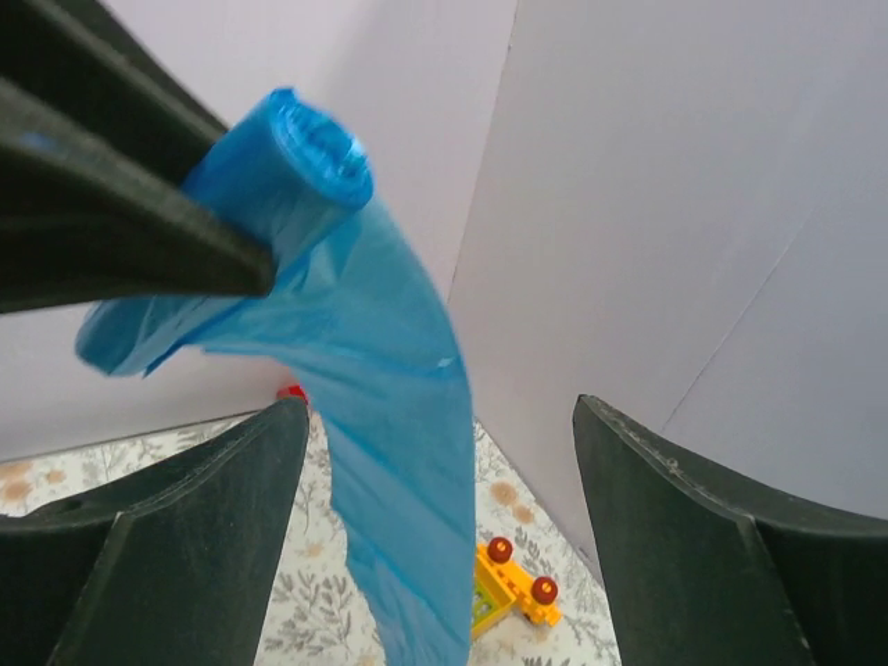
**Report the distance the blue sheet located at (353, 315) lies ahead of the fingertips along the gripper's heading. I need it in mm.**
Approx. 14 millimetres

**Determine the left-right offset of the blue sheet from the fingertips. I need it in mm.**
22 millimetres left

